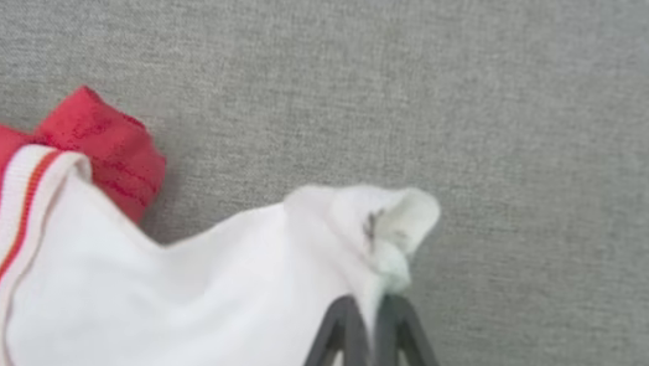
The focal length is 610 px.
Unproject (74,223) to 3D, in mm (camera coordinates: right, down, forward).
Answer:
(-61, 10, 151)

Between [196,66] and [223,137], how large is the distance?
27mm

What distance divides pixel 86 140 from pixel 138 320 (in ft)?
0.184

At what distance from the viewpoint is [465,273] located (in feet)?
0.603

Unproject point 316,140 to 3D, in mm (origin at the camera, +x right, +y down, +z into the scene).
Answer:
(-2, -13, 198)

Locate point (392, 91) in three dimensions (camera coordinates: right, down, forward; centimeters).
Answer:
(2.2, -3.0, 20.5)

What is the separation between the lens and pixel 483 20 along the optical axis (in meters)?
0.216

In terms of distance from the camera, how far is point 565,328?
0.586 feet

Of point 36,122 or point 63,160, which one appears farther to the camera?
point 36,122

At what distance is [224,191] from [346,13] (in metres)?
0.075

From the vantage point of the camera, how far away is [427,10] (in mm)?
216

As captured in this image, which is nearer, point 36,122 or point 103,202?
point 103,202

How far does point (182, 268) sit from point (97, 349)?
2.9cm

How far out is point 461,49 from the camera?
0.692 ft

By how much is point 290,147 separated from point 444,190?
1.99 inches

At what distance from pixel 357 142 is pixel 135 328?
9.1 cm

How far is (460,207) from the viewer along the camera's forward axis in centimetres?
19.1

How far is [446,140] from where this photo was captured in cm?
19.9

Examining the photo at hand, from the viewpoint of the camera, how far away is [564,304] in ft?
0.594

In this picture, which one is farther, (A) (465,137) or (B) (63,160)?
(A) (465,137)

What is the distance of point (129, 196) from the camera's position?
18.1 cm
